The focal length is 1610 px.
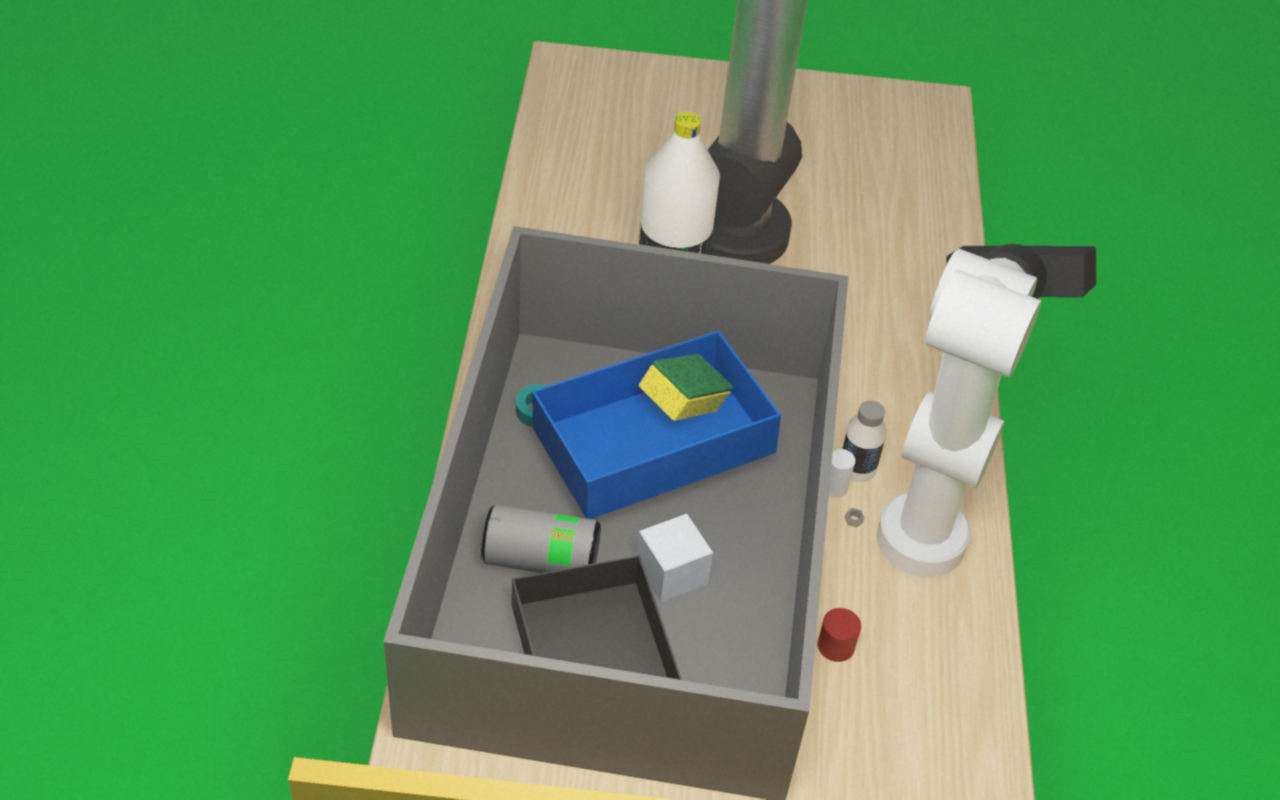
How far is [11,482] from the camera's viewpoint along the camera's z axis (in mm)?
2775

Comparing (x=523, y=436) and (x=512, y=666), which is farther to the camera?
(x=523, y=436)

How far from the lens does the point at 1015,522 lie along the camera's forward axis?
285.9 centimetres

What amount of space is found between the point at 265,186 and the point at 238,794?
141.0 centimetres

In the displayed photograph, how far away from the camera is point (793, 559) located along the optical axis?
1.804m

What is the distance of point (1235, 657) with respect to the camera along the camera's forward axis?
269.1 centimetres

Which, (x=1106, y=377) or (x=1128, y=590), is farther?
(x=1106, y=377)

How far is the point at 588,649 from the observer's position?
1701mm

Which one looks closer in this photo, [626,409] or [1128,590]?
[626,409]

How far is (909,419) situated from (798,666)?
508 mm

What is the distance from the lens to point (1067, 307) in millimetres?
3251

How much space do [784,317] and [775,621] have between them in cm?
38.8

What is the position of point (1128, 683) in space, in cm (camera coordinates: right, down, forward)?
(80.4, 46.6, 264.2)

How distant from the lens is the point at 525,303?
197.9 cm

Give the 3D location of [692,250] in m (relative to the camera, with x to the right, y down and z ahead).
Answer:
(0.063, -0.180, 1.929)

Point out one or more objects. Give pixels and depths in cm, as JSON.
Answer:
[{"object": "sponge", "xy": [685, 386], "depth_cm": 180.1}, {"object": "bin", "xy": [639, 439], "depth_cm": 184.9}]

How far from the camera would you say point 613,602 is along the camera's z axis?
1745 mm

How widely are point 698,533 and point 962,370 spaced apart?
36.3 centimetres
